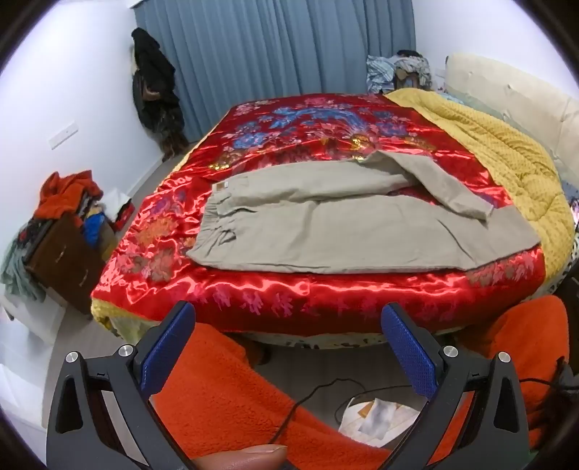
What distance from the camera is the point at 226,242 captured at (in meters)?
0.45

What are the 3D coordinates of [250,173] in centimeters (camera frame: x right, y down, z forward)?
(-10.7, -19.3, 63.5)

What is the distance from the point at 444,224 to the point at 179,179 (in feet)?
2.73

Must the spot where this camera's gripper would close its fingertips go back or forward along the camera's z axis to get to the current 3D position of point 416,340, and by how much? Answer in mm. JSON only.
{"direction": "back", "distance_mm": 59}

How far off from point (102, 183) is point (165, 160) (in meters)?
1.03

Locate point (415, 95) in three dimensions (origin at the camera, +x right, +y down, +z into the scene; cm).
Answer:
(94.5, -104.9, 118.3)

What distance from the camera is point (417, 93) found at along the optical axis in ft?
3.81

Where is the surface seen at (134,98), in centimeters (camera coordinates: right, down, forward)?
(-165.9, -153.3, 163.4)

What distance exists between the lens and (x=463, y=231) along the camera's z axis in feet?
1.26

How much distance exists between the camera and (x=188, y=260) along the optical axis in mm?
435

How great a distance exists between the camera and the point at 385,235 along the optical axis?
0.41m

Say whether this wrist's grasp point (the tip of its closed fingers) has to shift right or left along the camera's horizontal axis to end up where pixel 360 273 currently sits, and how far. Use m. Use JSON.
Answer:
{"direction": "right", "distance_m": 0.124}

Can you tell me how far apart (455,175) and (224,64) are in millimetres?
2471

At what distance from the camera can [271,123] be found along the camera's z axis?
1.04 meters

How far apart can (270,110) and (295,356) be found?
4.527ft

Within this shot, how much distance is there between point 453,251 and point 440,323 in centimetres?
14.6

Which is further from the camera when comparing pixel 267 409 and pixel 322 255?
pixel 322 255

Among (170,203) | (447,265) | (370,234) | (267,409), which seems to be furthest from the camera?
(170,203)

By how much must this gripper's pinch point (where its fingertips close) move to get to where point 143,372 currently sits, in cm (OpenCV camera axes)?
(-5.1, 1.3, -7.4)

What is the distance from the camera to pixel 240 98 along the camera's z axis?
217.0cm

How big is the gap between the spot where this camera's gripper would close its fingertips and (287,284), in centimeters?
22.5

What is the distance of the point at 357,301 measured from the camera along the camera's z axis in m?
0.32

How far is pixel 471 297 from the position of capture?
0.966ft

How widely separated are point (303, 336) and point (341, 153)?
0.58 metres

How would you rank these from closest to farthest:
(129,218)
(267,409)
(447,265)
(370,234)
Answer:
1. (267,409)
2. (447,265)
3. (370,234)
4. (129,218)

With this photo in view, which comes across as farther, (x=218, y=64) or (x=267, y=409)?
(x=218, y=64)

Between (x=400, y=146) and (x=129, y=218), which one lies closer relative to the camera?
(x=400, y=146)
